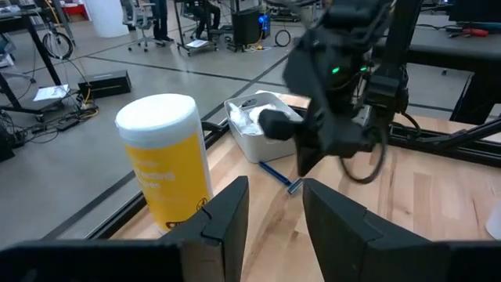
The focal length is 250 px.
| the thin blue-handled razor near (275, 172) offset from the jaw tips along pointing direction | 38.2 centimeters. |
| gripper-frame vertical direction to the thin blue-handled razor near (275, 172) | Down. |
